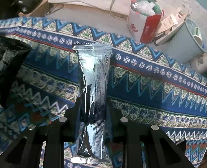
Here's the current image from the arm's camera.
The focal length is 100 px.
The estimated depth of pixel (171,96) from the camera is 16.1 centimetres.
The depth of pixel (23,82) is 14.5 centimetres.
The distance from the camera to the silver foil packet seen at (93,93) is 10.3 centimetres.
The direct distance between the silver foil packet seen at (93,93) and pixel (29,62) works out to 14.3 centimetres.
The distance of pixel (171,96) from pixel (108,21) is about 67.0 centimetres.
